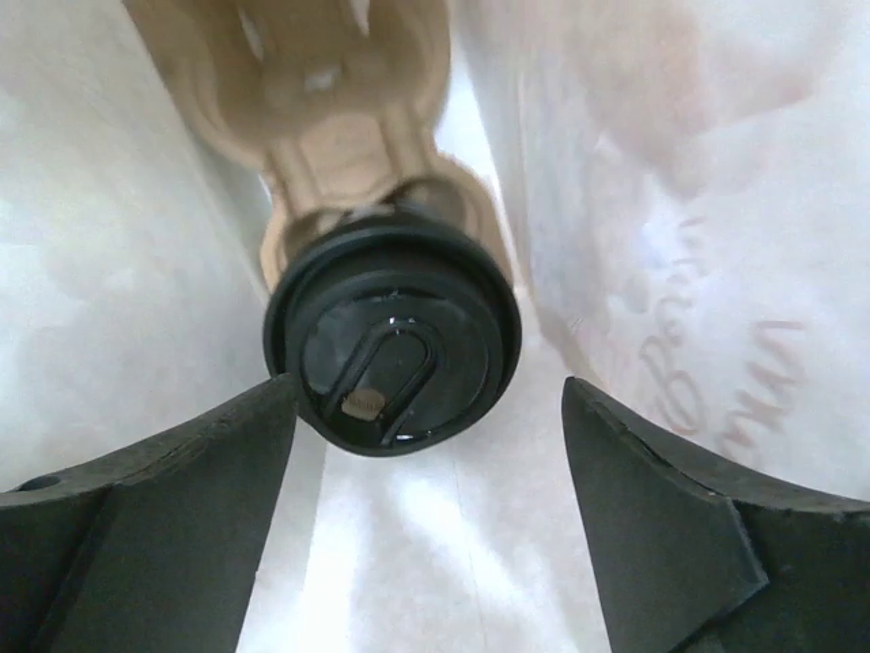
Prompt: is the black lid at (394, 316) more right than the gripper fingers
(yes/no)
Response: no

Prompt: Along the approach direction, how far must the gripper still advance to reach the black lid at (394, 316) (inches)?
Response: 1.6

